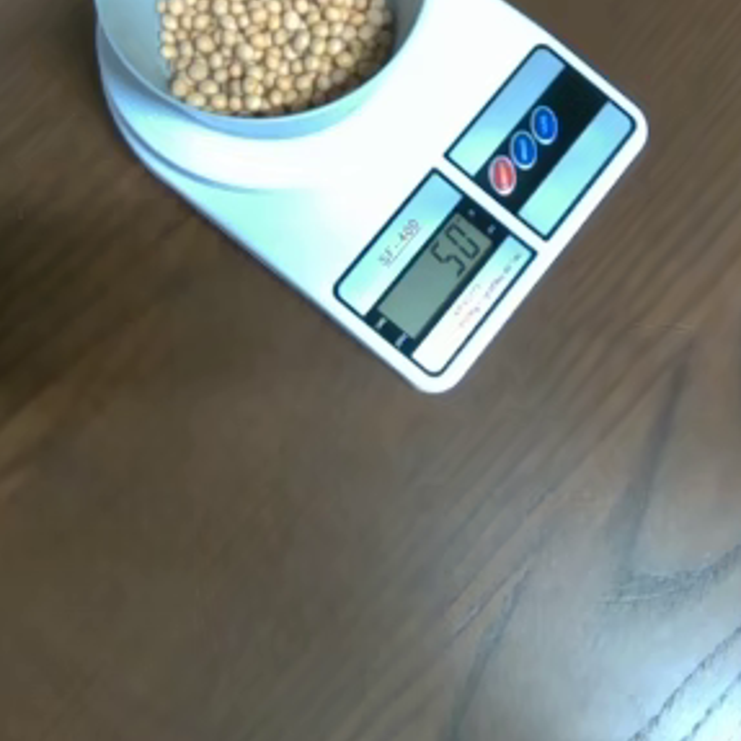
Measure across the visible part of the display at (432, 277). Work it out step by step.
True size ~ 5.2 cm
Edge pixels: (394, 324), (475, 227)
Size in pixels = sqrt((475 - 394)**2 + (324 - 227)**2) = 126 px
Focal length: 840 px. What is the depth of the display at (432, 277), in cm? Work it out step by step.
Distance = focal length * true size / size in pixels = 840 * 5.2 / 126 = 34.7 cm
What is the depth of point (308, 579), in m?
0.33
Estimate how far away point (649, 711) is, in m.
0.32
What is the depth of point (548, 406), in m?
0.35
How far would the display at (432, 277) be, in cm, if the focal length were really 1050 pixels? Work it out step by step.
Distance = focal length * true size / size in pixels = 1050 * 5.2 / 126 = 43.3 cm
